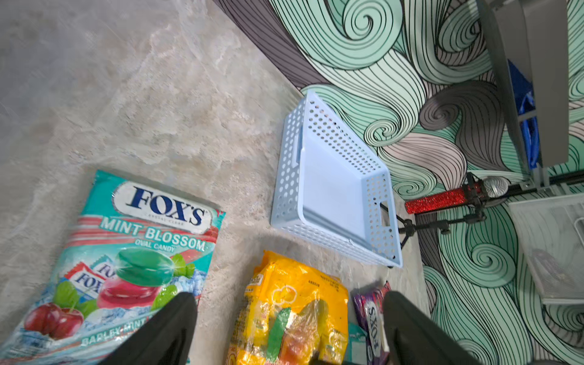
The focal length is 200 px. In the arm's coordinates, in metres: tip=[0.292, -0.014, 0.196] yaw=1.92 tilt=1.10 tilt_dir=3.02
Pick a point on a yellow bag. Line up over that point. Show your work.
Yellow bag: at (290, 322)
Spot straight below the gripper: (171, 295)
Offset right in the picture: about 0.131 m
Offset up in the picture: about -0.031 m
Picture right, in the arm's axes = (cos(yaw), sin(yaw)) = (cos(1.92), sin(1.92)) = (-0.342, 0.940)
Picture up, in the arm's axes = (-sin(yaw), cos(yaw)) = (-0.940, -0.342)
Move = offset right * picture right + offset up * picture up = 0.131 * (-0.342, 0.940) + (-0.031) * (-0.940, -0.342) = (-0.016, 0.134) m
Target = tip + move = (0.292, -0.014) + (-0.016, 0.134) = (0.276, 0.120) m
Distance to move = sqrt((-0.016)^2 + 0.134^2) = 0.135 m
Lined up before the move (within 0.02 m)? 0.135 >= 0.02, so no
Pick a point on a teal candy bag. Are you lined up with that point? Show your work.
Teal candy bag: at (137, 255)
Spot straight below the gripper: (171, 295)
Offset right in the picture: about -0.044 m
Offset up in the picture: about 0.033 m
Picture right, in the arm's axes = (cos(yaw), sin(yaw)) = (cos(1.92), sin(1.92)) = (-0.342, 0.940)
Picture up, in the arm's axes = (-sin(yaw), cos(yaw)) = (-0.940, -0.342)
Move = offset right * picture right + offset up * picture up = -0.044 * (-0.342, 0.940) + 0.033 * (-0.940, -0.342) = (-0.016, -0.053) m
Target = tip + move = (0.292, -0.014) + (-0.016, -0.053) = (0.276, -0.067) m
Distance to move = sqrt((-0.016)^2 + (-0.053)^2) = 0.055 m
Lined up (within 0.02 m)? 0.055 >= 0.02, so no
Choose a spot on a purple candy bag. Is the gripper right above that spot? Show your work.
Purple candy bag: at (368, 302)
Spot straight below the gripper: (171, 295)
Offset right in the picture: about 0.388 m
Offset up in the picture: about -0.019 m
Picture right, in the arm's axes = (cos(yaw), sin(yaw)) = (cos(1.92), sin(1.92)) = (-0.342, 0.940)
Picture up, in the arm's axes = (-sin(yaw), cos(yaw)) = (-0.940, -0.342)
Move = offset right * picture right + offset up * picture up = 0.388 * (-0.342, 0.940) + (-0.019) * (-0.940, -0.342) = (-0.115, 0.371) m
Target = tip + move = (0.292, -0.014) + (-0.115, 0.371) = (0.177, 0.357) m
Distance to move = sqrt((-0.115)^2 + 0.371^2) = 0.388 m
Lined up (within 0.02 m)? 0.388 >= 0.02, so no
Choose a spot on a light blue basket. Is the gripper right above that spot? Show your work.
Light blue basket: at (333, 183)
Spot straight below the gripper: (171, 295)
Offset right in the picture: about 0.316 m
Offset up in the picture: about 0.227 m
Picture right, in the arm's axes = (cos(yaw), sin(yaw)) = (cos(1.92), sin(1.92)) = (-0.342, 0.940)
Picture up, in the arm's axes = (-sin(yaw), cos(yaw)) = (-0.940, -0.342)
Move = offset right * picture right + offset up * picture up = 0.316 * (-0.342, 0.940) + 0.227 * (-0.940, -0.342) = (-0.321, 0.219) m
Target = tip + move = (0.292, -0.014) + (-0.321, 0.219) = (-0.029, 0.205) m
Distance to move = sqrt((-0.321)^2 + 0.219^2) = 0.389 m
Lined up (within 0.02 m)? 0.389 >= 0.02, so no
